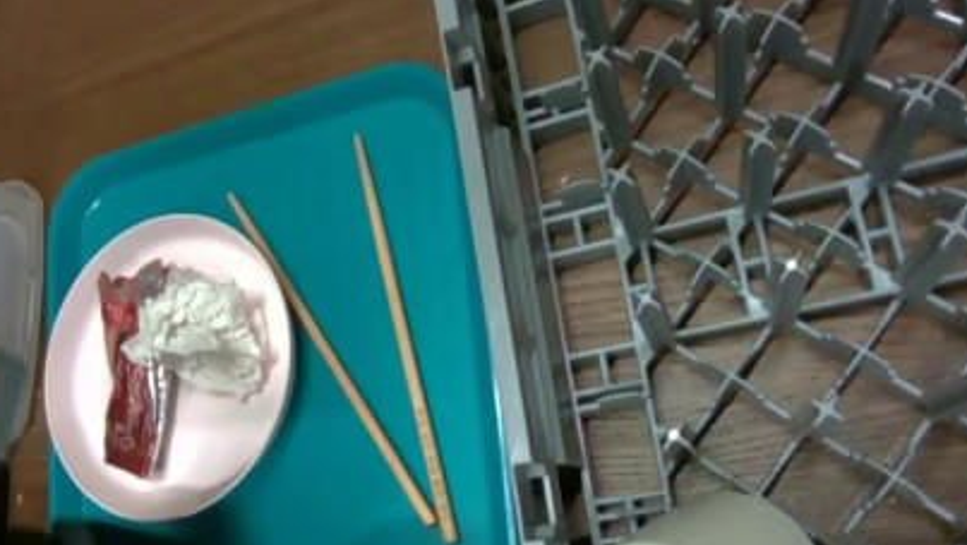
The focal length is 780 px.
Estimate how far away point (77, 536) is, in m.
0.260
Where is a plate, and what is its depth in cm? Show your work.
Location: (221, 433)
Edge pixels: (167, 217), (167, 519)
Span in pixels = 519 − 217 = 302 px
Real span ≈ 18.5 cm
Distance from the camera = focal length × real span ÷ span in pixels = 780 × 18.5 ÷ 302 = 47.8 cm
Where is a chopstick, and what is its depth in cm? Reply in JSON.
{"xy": [291, 291], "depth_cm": 46.0}
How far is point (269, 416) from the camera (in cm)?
44.3
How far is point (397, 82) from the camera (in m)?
0.447
